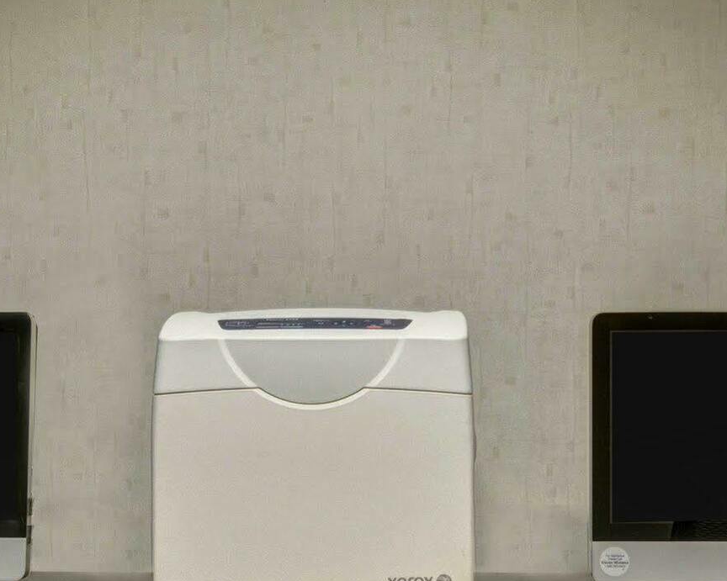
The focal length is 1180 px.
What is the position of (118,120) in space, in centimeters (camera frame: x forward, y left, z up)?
(217, 45, 31)

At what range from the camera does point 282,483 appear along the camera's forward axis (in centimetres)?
145

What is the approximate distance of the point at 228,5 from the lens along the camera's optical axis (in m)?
2.18

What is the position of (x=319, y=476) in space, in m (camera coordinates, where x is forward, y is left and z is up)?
(1.45, 0.06, -0.23)

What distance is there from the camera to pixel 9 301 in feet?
7.10

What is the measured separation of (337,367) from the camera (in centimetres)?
148

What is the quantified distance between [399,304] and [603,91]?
0.53 metres

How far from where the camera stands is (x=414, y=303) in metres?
2.17

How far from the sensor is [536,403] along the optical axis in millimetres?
2173

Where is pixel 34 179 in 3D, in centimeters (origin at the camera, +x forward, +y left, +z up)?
(217, 60, 20)

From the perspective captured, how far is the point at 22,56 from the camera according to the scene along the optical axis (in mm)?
2176

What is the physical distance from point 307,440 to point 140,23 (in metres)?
1.04

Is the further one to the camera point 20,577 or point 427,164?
point 427,164

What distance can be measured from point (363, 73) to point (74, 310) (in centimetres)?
69

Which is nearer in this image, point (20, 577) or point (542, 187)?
point (20, 577)

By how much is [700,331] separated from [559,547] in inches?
21.3

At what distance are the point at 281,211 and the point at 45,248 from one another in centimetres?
44

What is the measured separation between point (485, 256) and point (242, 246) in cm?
45

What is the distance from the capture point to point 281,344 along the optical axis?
149 centimetres

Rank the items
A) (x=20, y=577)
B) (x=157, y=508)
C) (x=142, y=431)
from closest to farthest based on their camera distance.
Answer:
(x=157, y=508) < (x=20, y=577) < (x=142, y=431)

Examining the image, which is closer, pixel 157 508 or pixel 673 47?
pixel 157 508

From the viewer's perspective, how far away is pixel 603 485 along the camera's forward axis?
5.94 feet

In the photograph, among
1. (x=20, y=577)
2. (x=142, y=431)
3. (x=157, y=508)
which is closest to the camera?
(x=157, y=508)
